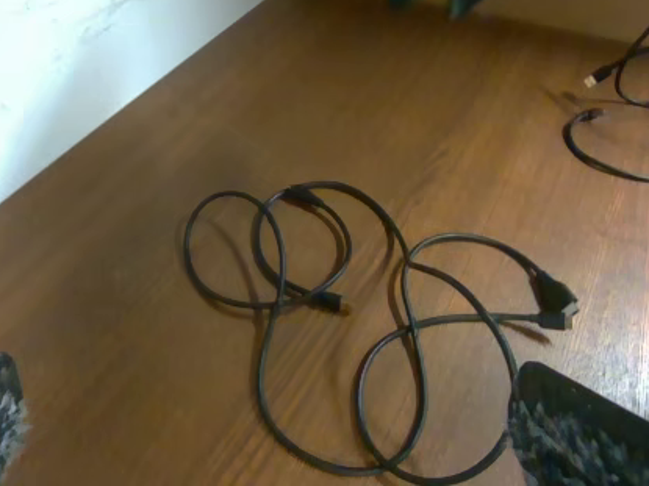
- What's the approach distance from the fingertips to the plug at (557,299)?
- Roughly 11.9 in.
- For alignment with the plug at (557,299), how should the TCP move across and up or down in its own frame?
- Go 10.1 in to the right and 8.1 in down.
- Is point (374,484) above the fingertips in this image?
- No.
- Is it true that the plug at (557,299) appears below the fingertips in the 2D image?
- No.
